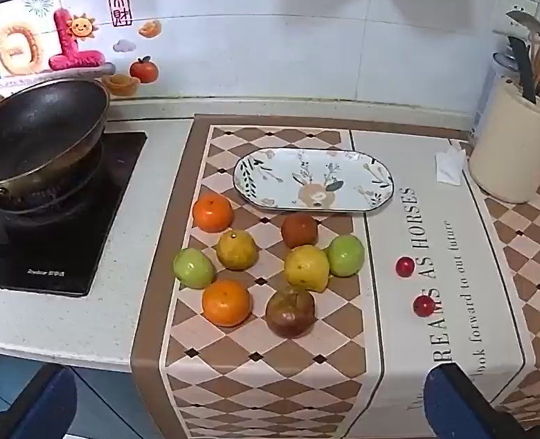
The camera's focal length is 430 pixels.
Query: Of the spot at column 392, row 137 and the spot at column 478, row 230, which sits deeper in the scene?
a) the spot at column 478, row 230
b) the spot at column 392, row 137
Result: b
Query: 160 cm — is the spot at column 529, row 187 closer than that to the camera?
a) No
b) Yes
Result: b
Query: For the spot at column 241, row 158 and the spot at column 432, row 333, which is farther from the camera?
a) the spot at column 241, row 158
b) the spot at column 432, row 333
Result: a
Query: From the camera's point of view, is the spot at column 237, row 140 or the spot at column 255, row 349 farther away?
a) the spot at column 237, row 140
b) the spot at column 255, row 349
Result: a
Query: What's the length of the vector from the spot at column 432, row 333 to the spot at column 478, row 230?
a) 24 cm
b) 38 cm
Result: a
